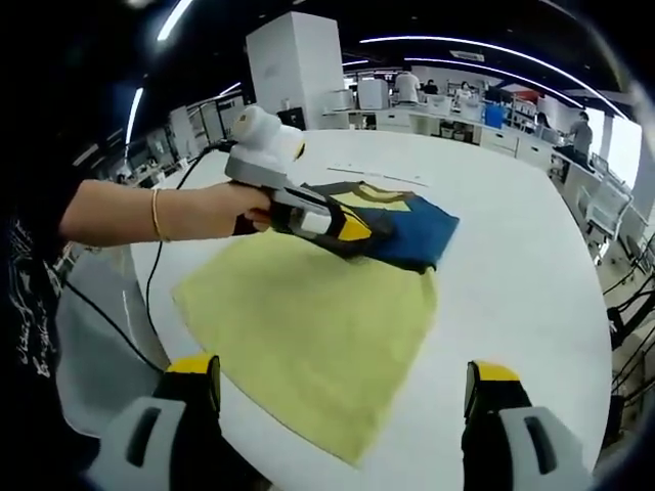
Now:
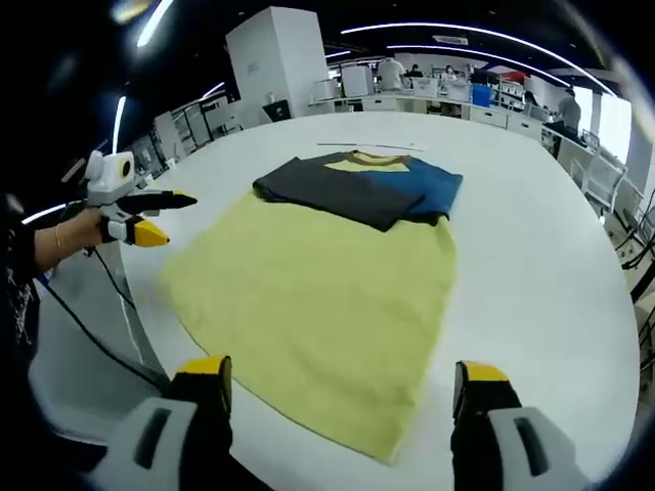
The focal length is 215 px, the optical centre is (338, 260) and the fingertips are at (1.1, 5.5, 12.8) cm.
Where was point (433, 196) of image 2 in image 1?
[426, 243]
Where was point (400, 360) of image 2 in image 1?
[374, 389]
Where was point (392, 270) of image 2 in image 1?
[378, 313]
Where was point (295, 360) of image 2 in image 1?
[289, 378]
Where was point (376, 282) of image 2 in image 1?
[363, 323]
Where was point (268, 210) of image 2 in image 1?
[276, 241]
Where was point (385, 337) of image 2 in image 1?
[364, 369]
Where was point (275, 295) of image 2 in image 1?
[278, 323]
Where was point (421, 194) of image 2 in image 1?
[415, 240]
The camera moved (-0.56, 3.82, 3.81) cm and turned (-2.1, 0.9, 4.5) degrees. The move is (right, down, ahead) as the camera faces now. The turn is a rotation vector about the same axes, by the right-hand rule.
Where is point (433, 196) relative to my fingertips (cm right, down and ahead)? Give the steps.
Match in image 1: (426, 243)
Lens distortion: too large to triangulate
Estimated depth ~ 25.5 cm
Right of the camera ~ 12.5 cm
Down from the camera ~ -8.4 cm
From the fingertips = (right, down, depth) - fingertips = (12.5, -8.4, 25.5) - (1.1, 5.5, 12.8) = (11.4, -13.9, 12.7) cm
Would closing now pinch that exact spot? no
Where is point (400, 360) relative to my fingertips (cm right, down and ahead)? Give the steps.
Match in image 1: (374, 389)
Lens distortion: too large to triangulate
Estimated depth ~ 13.5 cm
Right of the camera ~ 4.3 cm
Down from the camera ~ 7.0 cm
From the fingertips = (right, down, depth) - fingertips = (4.3, 7.0, 13.5) - (1.1, 5.5, 12.8) = (3.2, 1.5, 0.7) cm
Would closing now pinch that exact spot? maybe
